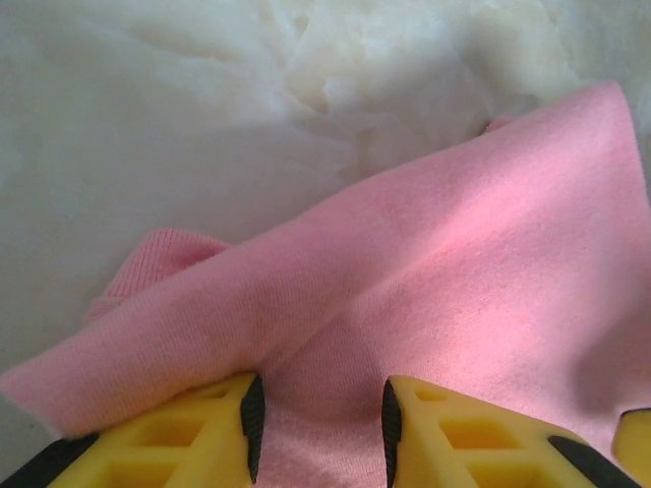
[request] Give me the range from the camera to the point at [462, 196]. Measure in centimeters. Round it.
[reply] Approximately 10 centimeters.
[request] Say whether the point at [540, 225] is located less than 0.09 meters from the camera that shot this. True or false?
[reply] False.
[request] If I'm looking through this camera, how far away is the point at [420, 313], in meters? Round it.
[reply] Approximately 0.11 meters.
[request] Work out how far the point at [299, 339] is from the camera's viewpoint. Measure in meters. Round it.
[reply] Approximately 0.09 meters.
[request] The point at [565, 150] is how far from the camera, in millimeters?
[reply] Approximately 117 millimeters.
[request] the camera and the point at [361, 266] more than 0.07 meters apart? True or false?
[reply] True.
